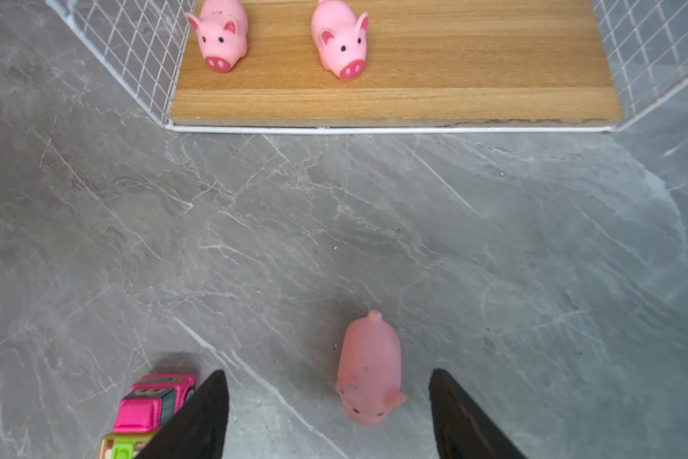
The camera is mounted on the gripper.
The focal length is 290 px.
To center the cropped pig near x=337, y=30 on the tool axis, the gripper moves 8 mm to the right and 104 mm up.
From the lens, the cropped pig near x=337, y=30 is about 175 mm away.
